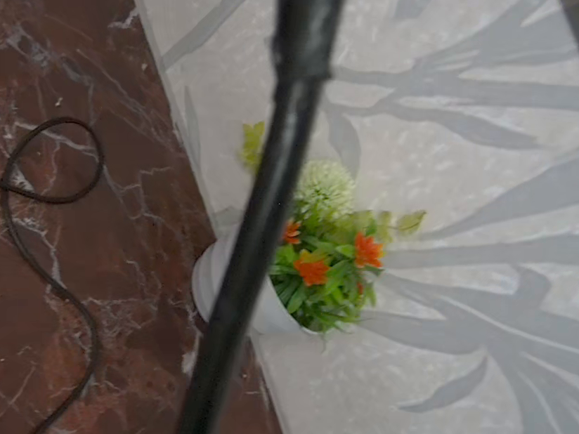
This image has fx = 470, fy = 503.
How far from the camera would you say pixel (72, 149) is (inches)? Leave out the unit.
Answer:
16.9
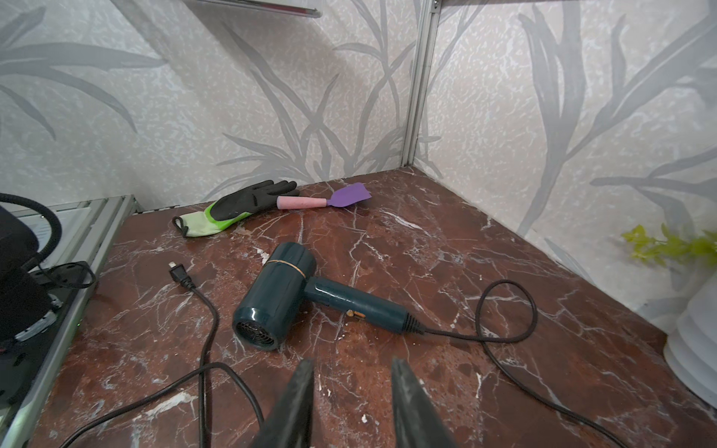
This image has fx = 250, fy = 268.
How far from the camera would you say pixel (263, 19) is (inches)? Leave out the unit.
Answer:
19.9
